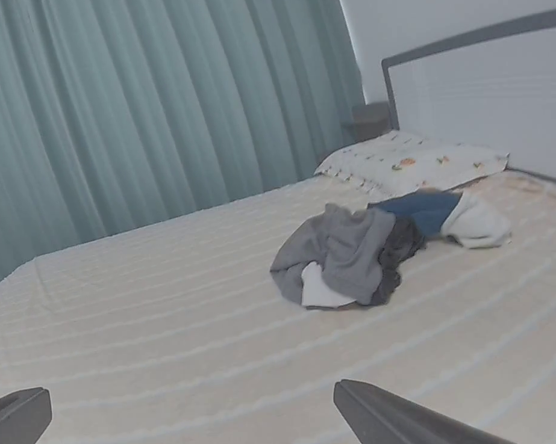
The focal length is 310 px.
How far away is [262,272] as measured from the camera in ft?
2.399

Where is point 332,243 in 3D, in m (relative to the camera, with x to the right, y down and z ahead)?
(0.101, 0.040, 0.589)

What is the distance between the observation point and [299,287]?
1.955 feet

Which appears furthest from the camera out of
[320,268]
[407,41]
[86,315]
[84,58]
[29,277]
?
[84,58]

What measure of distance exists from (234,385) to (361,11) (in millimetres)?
1744

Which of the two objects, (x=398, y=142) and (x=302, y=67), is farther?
(x=302, y=67)

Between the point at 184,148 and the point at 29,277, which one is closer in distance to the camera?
the point at 29,277

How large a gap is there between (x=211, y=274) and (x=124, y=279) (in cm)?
29.8

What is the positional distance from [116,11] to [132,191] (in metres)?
1.019

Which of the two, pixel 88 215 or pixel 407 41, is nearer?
pixel 407 41

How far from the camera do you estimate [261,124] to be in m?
1.690

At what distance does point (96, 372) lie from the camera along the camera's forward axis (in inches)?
18.07

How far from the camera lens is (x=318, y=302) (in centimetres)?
54.8

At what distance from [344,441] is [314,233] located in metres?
0.396

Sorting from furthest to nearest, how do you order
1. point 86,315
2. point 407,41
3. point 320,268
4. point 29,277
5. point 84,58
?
point 84,58, point 407,41, point 29,277, point 86,315, point 320,268

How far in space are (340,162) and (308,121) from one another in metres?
0.550

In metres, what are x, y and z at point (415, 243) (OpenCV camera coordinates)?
(0.298, 0.044, 0.676)

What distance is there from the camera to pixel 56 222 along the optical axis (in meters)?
1.549

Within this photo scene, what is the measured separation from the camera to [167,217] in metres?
1.701

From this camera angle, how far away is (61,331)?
59.6 cm

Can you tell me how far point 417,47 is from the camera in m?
1.200

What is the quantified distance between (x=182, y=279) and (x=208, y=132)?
1.075m

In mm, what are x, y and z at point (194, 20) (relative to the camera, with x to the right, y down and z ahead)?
(-382, -1074, 1453)
